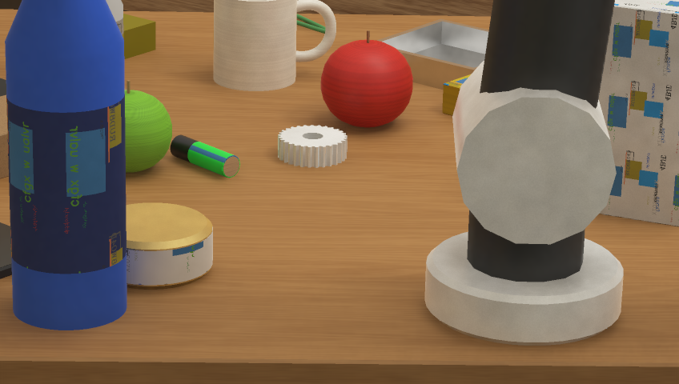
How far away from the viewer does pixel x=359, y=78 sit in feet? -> 6.0
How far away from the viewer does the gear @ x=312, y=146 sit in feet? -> 5.8
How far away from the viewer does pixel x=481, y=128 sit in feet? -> 4.6
